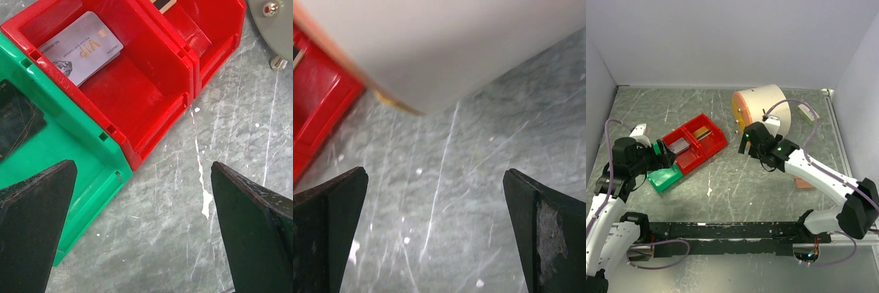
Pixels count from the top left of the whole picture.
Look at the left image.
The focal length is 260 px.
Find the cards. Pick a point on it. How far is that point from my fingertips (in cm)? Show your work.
Where the fingertips would meet: at (154, 168), depth ≈ 14.9 cm
Cards: at (82, 47), depth ≈ 29.3 cm
Ahead = object depth − fingertip depth = 29.3 − 14.9 = 14.4 cm
Right of the fingertips ≈ -8.1 cm
Down from the fingertips ≈ -11.9 cm
Distance = √(ahead² + right² + down²) = √(14.4² + (-8.1)² + (-11.9)²) = 20.4 cm
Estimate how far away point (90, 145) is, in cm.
26.9
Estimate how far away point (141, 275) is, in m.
0.312
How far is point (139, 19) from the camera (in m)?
0.265
